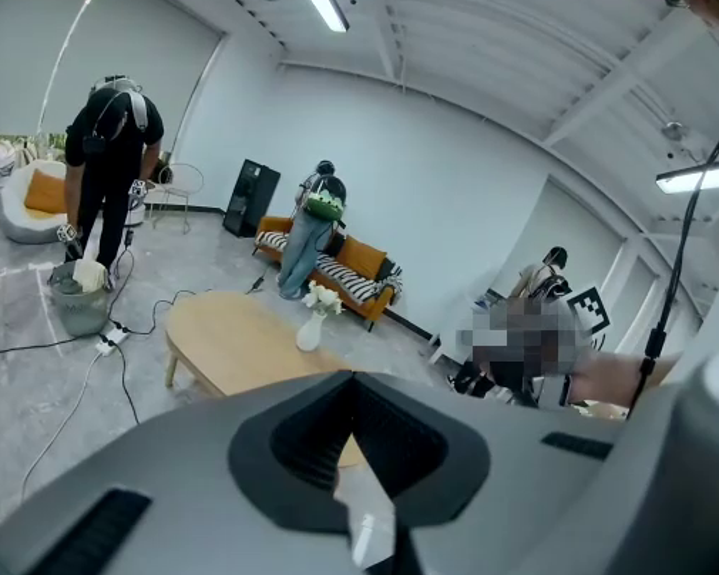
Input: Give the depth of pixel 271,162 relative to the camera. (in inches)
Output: 107.3
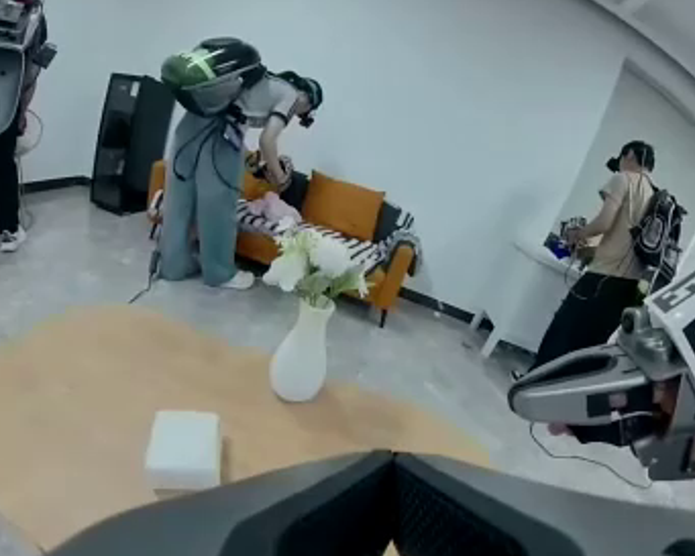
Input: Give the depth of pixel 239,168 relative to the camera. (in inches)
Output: 56.4
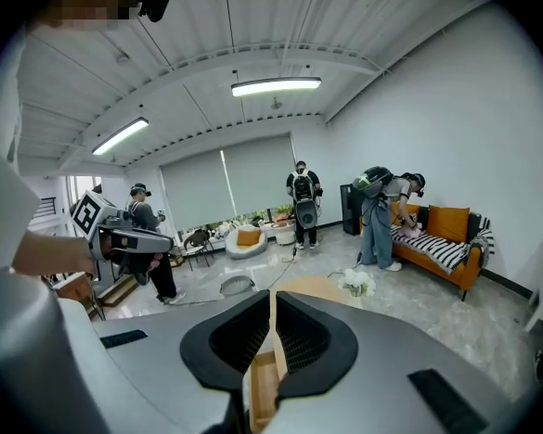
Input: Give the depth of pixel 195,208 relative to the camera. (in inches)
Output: 130.9
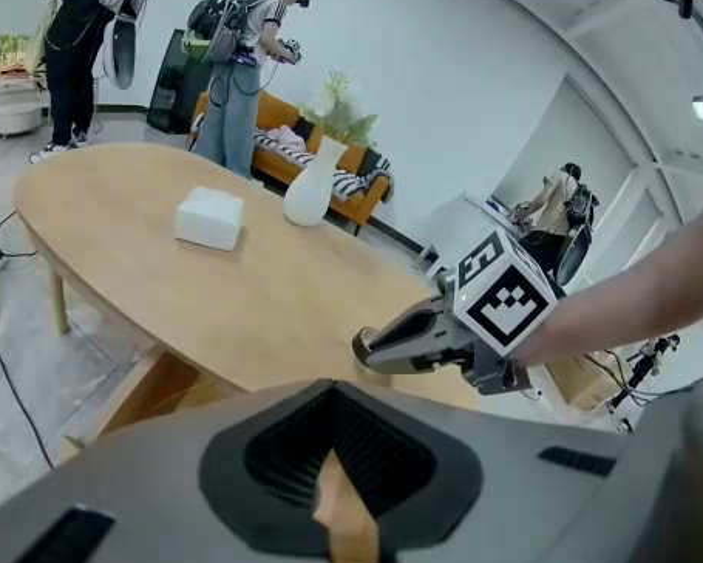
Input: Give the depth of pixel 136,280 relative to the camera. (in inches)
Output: 8.2
